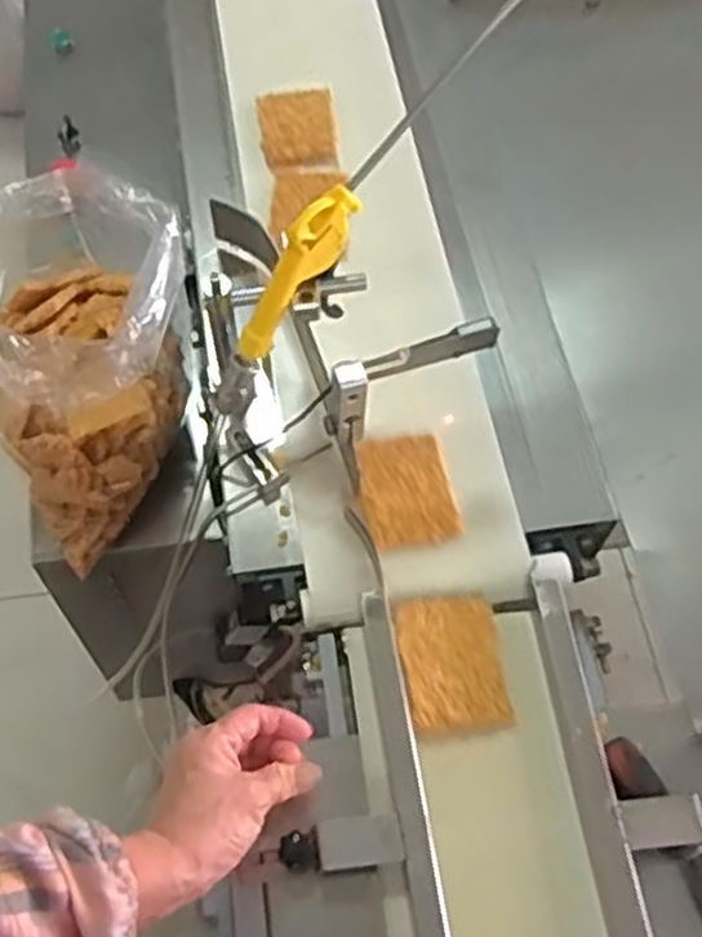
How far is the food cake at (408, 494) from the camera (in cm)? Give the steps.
Edge pixels: (410, 433), (410, 551)
Real size ≈ 8.8 cm
Apparent size = 551 − 433 = 118 px
Focal length ≈ 930 px
Distance = focal length × real size / apparent size = 930 × 8.8 / 118 = 69.4 cm
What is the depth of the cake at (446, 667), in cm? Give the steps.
Edge pixels: (439, 596), (466, 736)
Real size ≈ 9.8 cm
Apparent size = √((466 − 439)² + (736 − 596)²) = 143 px
Distance = focal length × real size / apparent size = 930 × 9.8 / 143 = 63.7 cm
